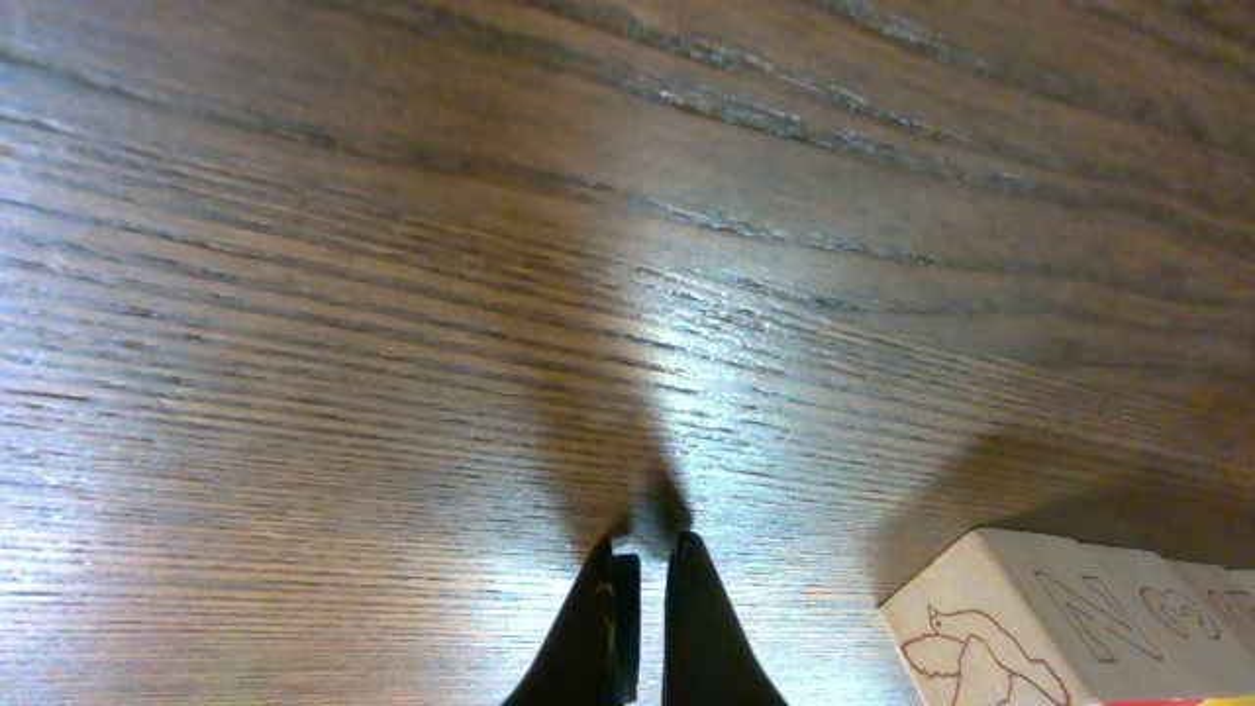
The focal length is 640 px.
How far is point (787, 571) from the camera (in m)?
0.110
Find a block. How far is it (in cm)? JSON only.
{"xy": [1040, 618], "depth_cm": 10.0}
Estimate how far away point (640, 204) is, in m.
0.060
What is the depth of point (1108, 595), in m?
0.113
